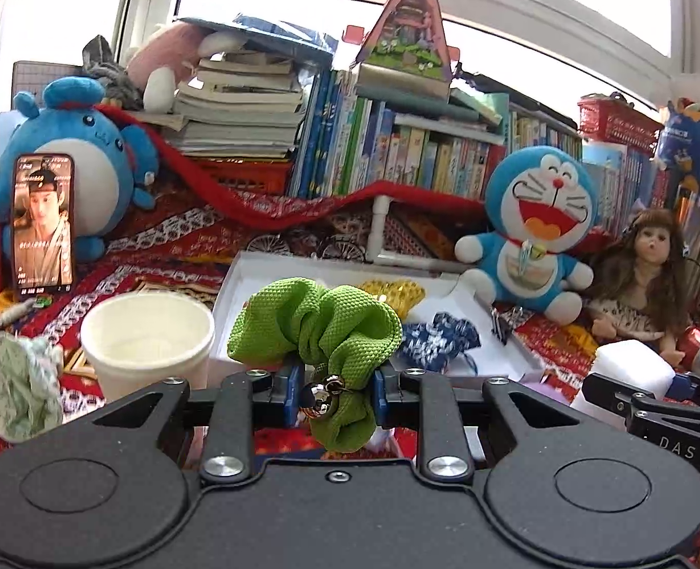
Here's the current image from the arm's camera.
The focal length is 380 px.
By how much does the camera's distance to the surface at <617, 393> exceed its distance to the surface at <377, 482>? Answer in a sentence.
The difference in camera distance, the surface at <617, 393> minus the surface at <377, 482>, is 12.3 centimeters.
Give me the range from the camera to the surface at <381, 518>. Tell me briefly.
The depth of the surface at <381, 518> is 5.0 centimeters.
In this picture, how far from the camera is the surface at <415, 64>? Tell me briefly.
The scene depth at the surface at <415, 64> is 59.7 centimeters.
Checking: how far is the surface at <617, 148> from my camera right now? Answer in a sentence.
The distance from the camera to the surface at <617, 148> comes out to 63.3 centimeters.
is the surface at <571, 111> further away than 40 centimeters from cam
yes
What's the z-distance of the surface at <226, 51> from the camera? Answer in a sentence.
The camera sees the surface at <226, 51> at a depth of 47.9 centimeters.
